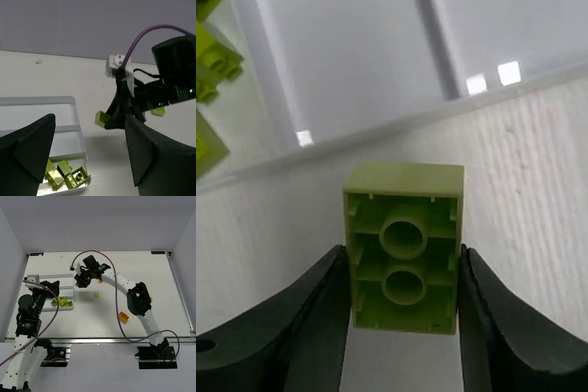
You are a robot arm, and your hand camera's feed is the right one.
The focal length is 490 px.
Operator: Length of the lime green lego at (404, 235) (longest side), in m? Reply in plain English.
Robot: 0.048 m or so.
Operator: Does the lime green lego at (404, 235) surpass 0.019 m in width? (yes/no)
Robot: yes
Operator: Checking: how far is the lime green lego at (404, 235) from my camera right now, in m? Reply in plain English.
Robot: It's 0.129 m away.
